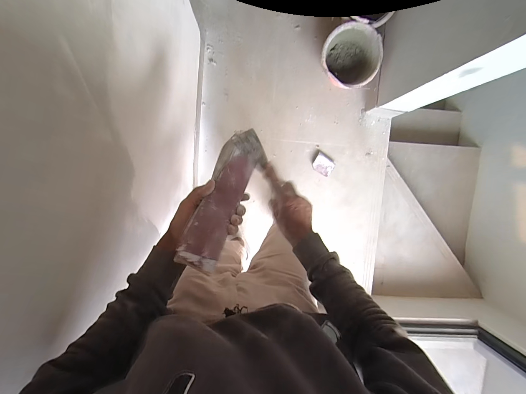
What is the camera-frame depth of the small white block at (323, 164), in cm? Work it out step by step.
Edges: (313, 155), (333, 169)
True span parallel to the image plane ≈ 12.1 cm
Apparent span = √((333 - 313)² + (169 - 155)²) = 24 px
Focal length ≈ 240 px
Depth = focal length × true span / apparent span = 240 × 12.1 / 24 = 121.0 cm
